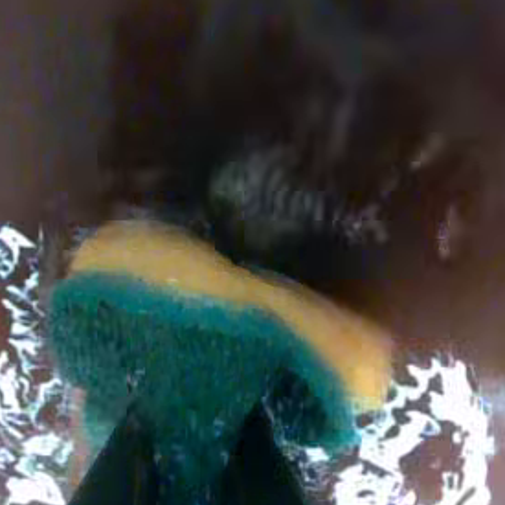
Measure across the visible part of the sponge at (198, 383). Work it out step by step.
Real size ~ 3.0 cm
Endpoints: (158, 462), (255, 274)
Size in pixels = sqrt((255 - 158)**2 + (462 - 274)**2) = 212 px
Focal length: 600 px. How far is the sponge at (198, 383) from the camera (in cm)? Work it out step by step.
Distance from the camera = focal length * real size / size in pixels = 600 * 3.0 / 212 = 8.5 cm
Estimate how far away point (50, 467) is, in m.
0.111
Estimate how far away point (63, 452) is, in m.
0.110
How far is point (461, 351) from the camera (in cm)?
10.0
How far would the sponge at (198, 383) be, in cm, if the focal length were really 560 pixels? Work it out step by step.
Distance from the camera = focal length * real size / size in pixels = 560 * 3.0 / 212 = 7.9 cm
